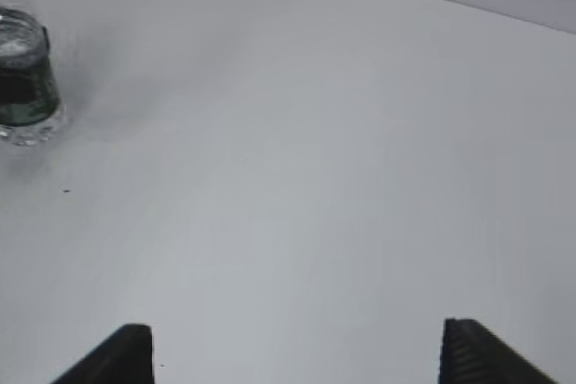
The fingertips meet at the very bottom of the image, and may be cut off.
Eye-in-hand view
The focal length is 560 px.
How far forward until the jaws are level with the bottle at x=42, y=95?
The along-axis distance from the fingertips to the bottle at x=42, y=95 works out to 0.345 meters.
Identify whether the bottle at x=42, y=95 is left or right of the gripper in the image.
From the hand's current position, the bottle at x=42, y=95 is to the left.
